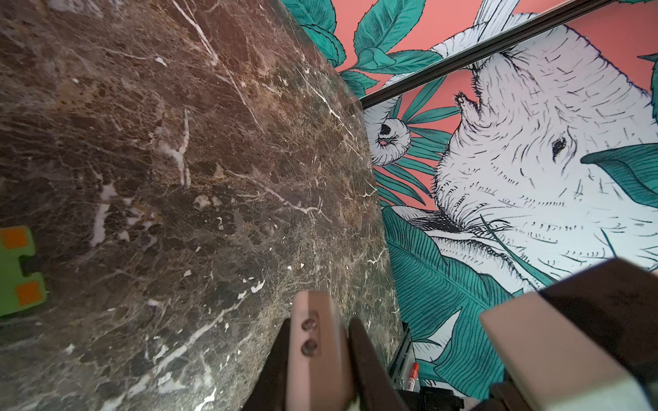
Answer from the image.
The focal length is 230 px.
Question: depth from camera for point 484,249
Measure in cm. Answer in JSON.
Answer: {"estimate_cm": 66.0}

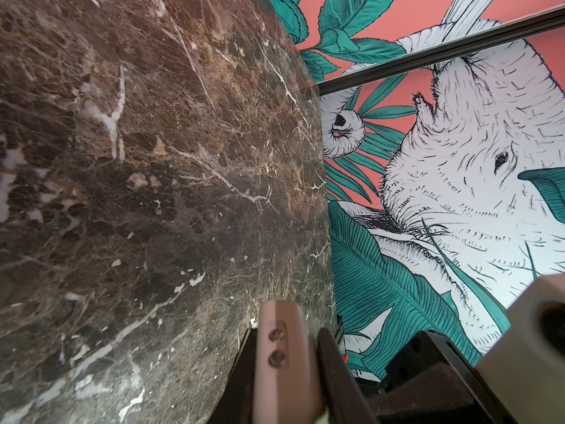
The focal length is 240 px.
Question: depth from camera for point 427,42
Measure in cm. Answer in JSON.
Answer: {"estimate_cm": 65.4}

